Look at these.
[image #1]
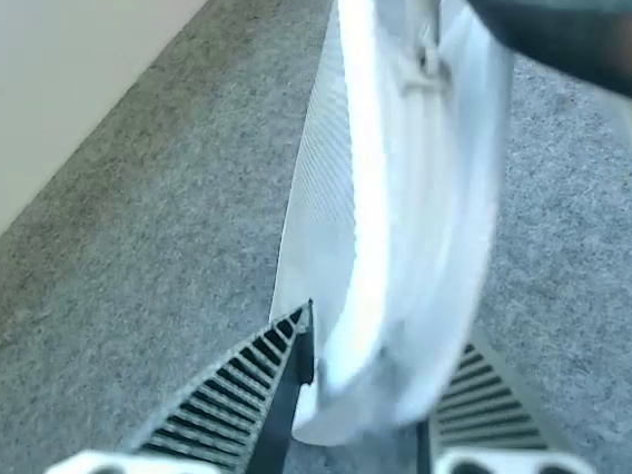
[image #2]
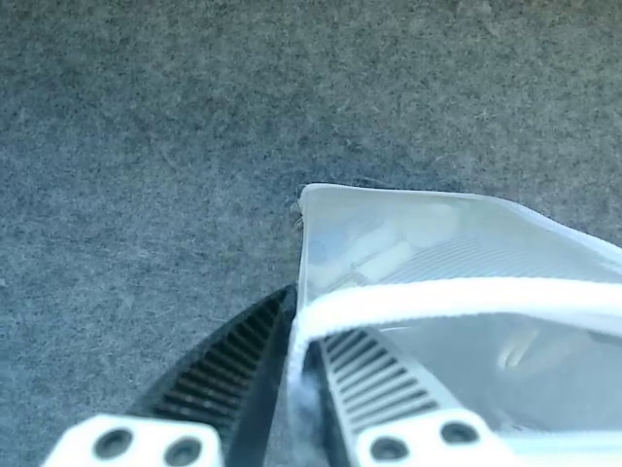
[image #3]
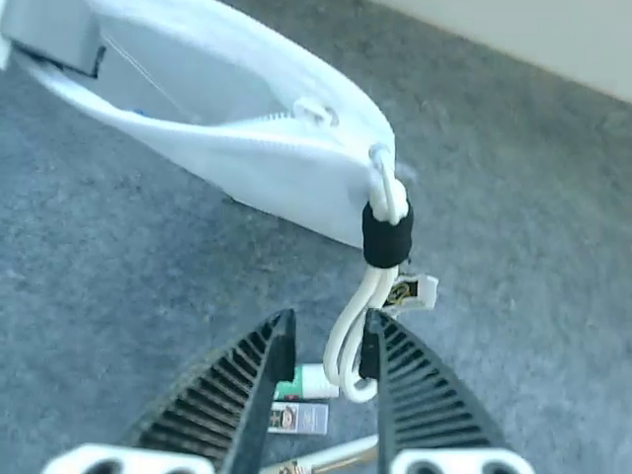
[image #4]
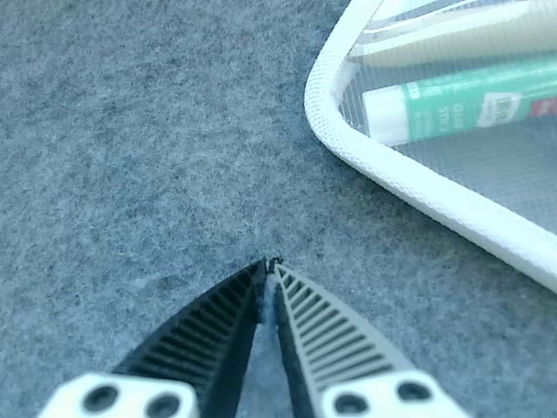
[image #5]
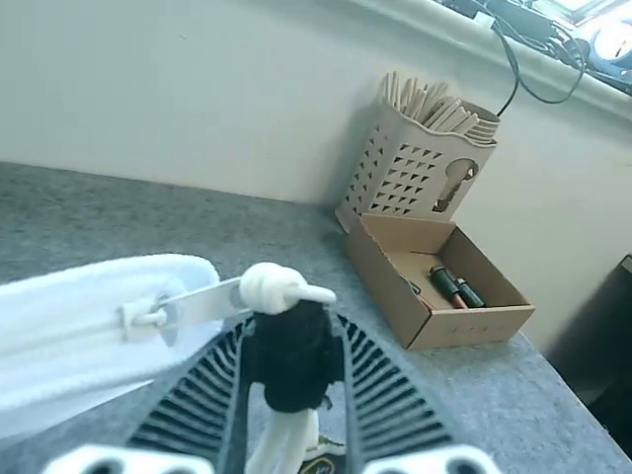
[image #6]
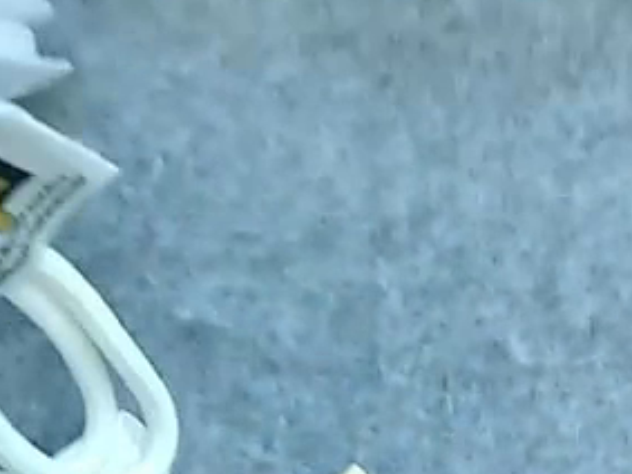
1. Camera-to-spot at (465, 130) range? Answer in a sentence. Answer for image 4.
Seen from the camera, the spot at (465, 130) lies at a depth of 132 millimetres.
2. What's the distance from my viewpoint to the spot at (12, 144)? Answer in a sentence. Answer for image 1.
The camera depth at the spot at (12, 144) is 418 millimetres.
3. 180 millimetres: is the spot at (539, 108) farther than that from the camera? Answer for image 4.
No
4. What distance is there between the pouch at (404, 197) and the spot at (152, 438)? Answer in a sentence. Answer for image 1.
The distance of the pouch at (404, 197) from the spot at (152, 438) is about 60 millimetres.
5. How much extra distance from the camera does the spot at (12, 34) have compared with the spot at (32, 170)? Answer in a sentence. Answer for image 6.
Subtracting the depth of the spot at (32, 170) from that of the spot at (12, 34) gives 118 millimetres.
